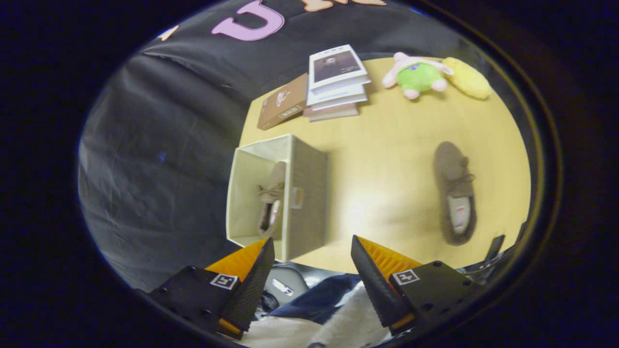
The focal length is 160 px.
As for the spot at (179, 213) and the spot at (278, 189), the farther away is the spot at (179, 213).
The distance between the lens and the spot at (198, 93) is 59.0 cm.
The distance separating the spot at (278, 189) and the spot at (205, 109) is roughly 77.5 cm.
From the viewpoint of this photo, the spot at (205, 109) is 67.4 cm away.
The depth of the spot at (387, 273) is 7.6 cm.
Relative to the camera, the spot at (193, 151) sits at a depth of 65.2 cm.
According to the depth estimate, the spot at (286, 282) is 75.4 cm from the camera.
